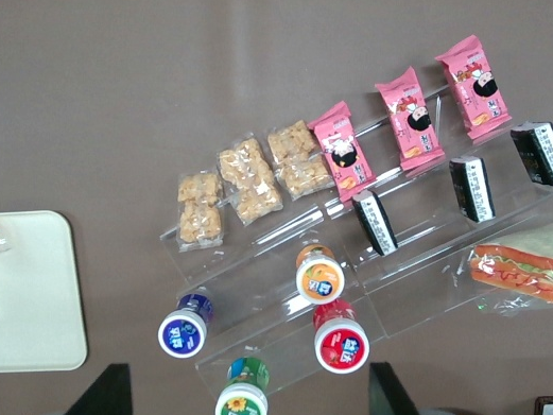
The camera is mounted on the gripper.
which one closer to camera, pixel (234, 276) or pixel (248, 342)?
Answer: pixel (248, 342)
Find any tray. Give the pixel, then the depth in meters.
Answer: (31, 291), 0.661 m
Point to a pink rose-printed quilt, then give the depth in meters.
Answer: no pink rose-printed quilt in view
Give a pixel on the green gum, and its distance along the optical axis in meters.
Answer: (242, 405), 0.421 m
Say the depth of pixel (191, 211). In meters, please.
Answer: 0.591 m
